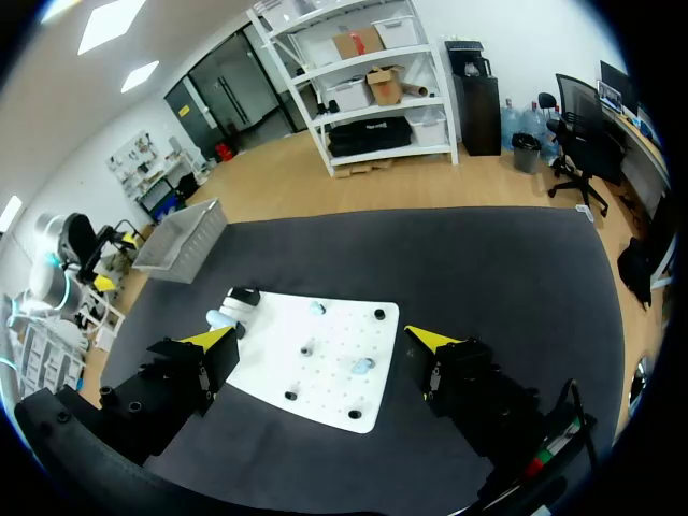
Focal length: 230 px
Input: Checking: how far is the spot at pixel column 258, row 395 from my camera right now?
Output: It's 245 mm away.
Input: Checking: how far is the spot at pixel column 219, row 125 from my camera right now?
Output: It's 3390 mm away.
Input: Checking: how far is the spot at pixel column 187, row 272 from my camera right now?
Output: It's 469 mm away.
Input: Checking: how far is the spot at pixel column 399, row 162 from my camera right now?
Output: It's 1828 mm away.
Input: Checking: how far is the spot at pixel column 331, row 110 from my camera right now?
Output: It's 1618 mm away.
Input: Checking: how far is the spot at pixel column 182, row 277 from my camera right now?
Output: It's 457 mm away.
